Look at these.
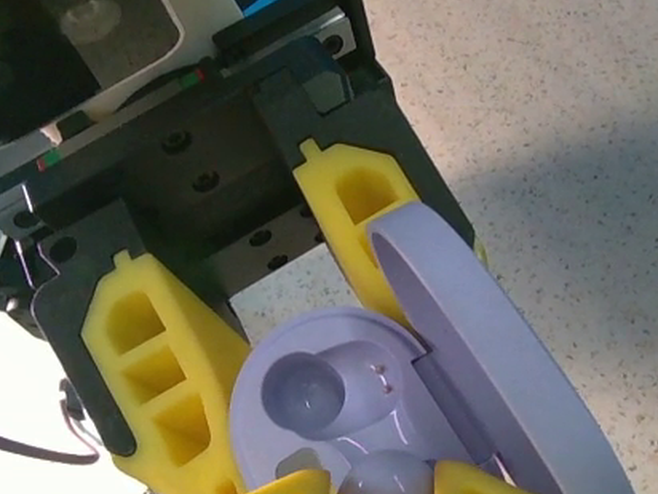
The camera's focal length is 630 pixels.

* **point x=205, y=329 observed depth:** 12.9 centimeters
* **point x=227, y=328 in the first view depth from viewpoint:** 14.0 centimeters
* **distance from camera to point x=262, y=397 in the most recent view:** 11.4 centimeters
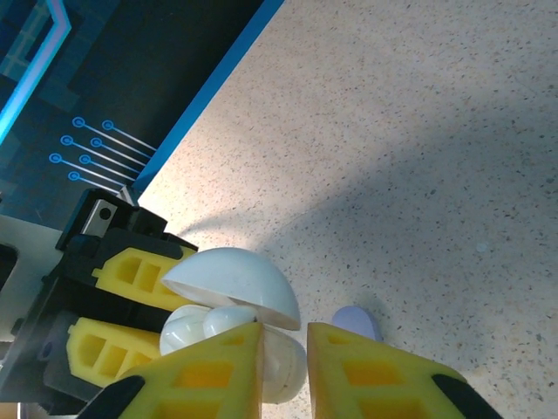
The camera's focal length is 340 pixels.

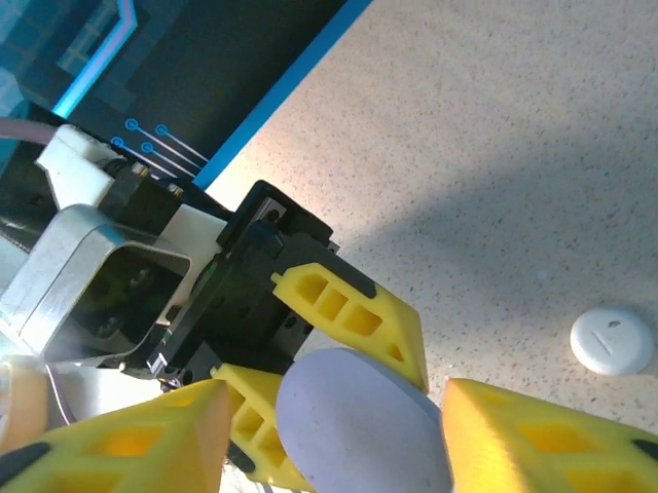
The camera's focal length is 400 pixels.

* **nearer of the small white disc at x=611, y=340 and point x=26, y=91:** the small white disc at x=611, y=340
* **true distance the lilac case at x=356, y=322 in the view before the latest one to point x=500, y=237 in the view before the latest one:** 13.5 centimeters
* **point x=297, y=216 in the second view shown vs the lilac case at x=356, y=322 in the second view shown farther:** point x=297, y=216 in the second view shown
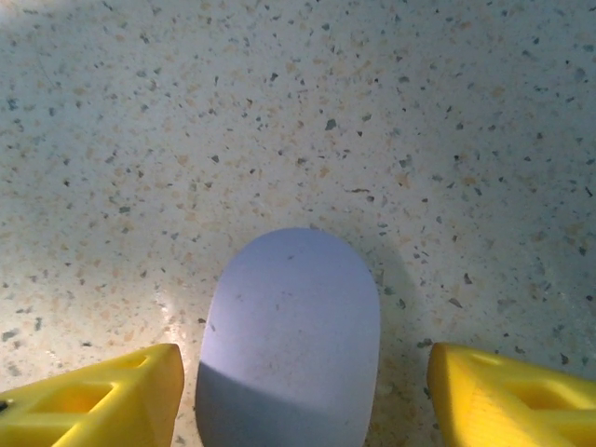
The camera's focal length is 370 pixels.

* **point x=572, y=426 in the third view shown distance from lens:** 6.9 centimeters
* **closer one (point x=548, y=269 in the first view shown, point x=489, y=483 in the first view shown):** point x=489, y=483 in the first view shown
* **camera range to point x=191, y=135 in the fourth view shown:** 12.6 centimeters
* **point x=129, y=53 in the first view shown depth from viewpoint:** 10.6 centimeters
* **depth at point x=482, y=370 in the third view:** 33.8 centimeters
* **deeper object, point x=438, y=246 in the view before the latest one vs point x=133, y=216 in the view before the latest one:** point x=438, y=246 in the view before the latest one
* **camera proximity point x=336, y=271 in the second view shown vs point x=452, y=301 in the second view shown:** point x=452, y=301 in the second view shown
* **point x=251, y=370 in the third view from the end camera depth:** 6.6 centimeters
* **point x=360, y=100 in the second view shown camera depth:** 39.2 centimeters
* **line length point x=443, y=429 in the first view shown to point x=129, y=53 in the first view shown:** 8.2 centimeters
